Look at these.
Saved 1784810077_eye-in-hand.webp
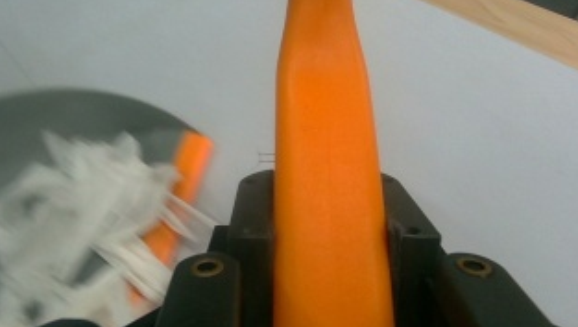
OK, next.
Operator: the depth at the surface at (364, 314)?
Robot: 0.073 metres
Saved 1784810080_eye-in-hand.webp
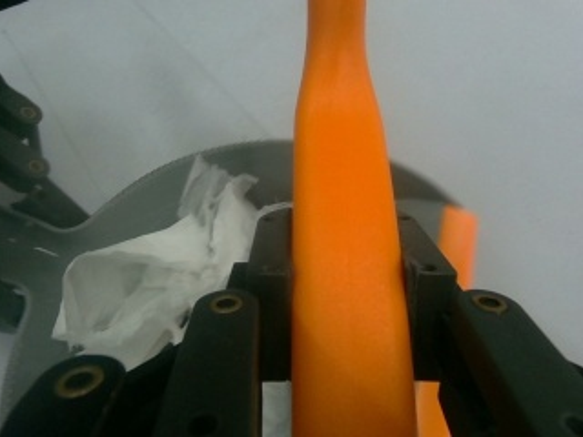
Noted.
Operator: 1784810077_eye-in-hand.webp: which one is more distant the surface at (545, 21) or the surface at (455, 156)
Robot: the surface at (545, 21)
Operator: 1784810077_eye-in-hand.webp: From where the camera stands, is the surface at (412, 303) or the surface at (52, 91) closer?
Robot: the surface at (412, 303)
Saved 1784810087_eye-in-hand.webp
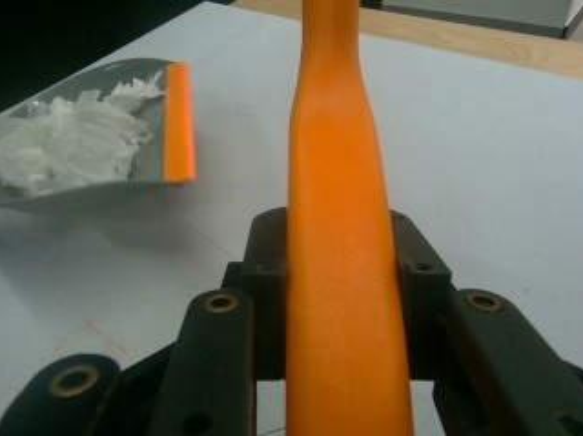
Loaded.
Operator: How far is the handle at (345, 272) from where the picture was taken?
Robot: 0.080 metres
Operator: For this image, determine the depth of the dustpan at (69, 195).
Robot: 0.232 metres
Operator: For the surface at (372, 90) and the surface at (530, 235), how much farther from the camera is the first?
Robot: 0.132 metres
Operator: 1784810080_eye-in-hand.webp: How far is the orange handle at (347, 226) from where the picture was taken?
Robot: 0.086 metres
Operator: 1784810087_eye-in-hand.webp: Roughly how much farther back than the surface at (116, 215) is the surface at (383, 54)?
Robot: 0.093 metres
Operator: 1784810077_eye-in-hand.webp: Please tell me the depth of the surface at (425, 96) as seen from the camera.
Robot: 0.289 metres
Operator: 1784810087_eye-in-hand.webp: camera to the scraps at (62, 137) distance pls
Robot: 0.257 metres
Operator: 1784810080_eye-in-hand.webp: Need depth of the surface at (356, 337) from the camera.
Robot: 0.074 metres
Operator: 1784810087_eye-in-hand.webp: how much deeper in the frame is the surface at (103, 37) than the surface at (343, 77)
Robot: 0.419 metres
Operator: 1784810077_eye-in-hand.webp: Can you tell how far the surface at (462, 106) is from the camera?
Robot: 0.282 metres
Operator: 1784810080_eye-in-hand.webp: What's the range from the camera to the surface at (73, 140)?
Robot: 0.235 metres
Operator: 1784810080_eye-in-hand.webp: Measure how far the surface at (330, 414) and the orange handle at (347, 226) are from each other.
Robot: 0.037 metres
